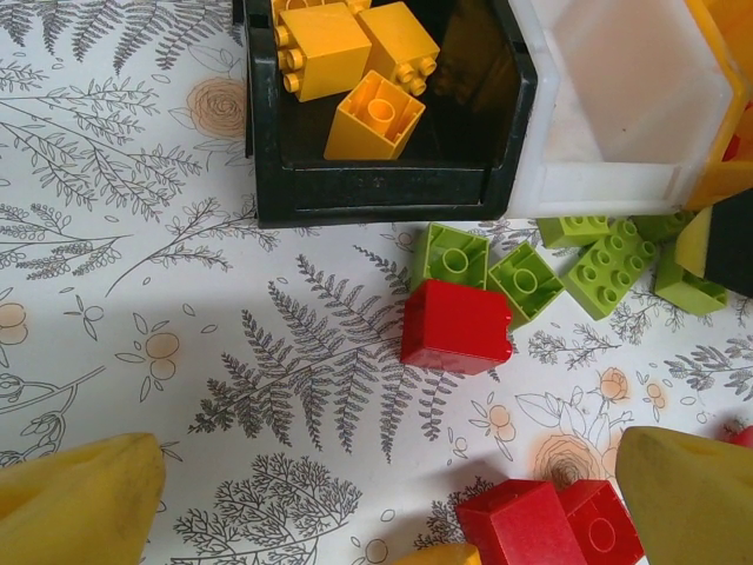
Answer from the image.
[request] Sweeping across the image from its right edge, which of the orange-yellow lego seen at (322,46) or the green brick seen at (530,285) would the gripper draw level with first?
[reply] The green brick
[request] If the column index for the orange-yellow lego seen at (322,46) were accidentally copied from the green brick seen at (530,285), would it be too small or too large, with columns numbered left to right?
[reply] Too large
